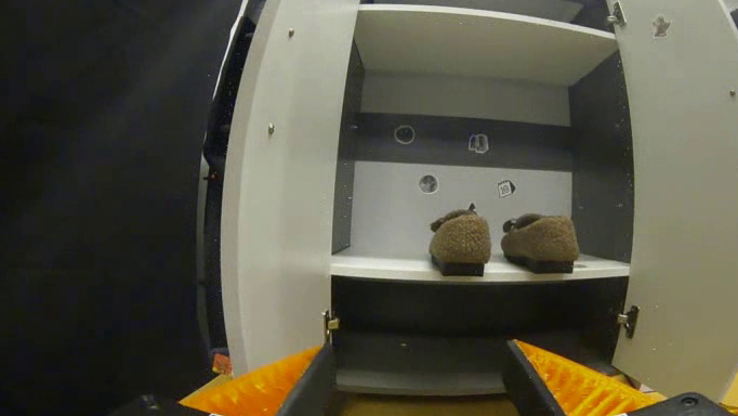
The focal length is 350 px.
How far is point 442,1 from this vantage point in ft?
1.960

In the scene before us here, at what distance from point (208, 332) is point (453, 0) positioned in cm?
124.0

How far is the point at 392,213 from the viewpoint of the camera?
29.12 inches

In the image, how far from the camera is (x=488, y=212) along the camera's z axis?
0.710 meters

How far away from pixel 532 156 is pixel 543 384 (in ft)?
2.276

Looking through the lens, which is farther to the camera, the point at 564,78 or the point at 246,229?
the point at 564,78

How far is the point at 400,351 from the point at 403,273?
0.672 feet

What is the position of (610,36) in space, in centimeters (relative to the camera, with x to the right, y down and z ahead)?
(39.5, -33.1, 40.7)

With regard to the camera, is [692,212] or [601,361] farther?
[601,361]

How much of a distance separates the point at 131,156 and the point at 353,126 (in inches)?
22.28

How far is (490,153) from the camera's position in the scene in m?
0.707

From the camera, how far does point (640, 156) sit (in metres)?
0.385

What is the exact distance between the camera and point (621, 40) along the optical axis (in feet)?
1.281

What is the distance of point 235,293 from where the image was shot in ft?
0.681

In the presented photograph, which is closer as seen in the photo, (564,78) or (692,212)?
(692,212)

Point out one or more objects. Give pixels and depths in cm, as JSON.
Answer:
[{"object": "white shoe cabinet", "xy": [478, 44], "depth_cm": 55.1}]

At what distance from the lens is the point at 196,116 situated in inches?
36.12

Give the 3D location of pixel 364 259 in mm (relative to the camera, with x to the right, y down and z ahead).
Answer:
(-9, 90, 531)
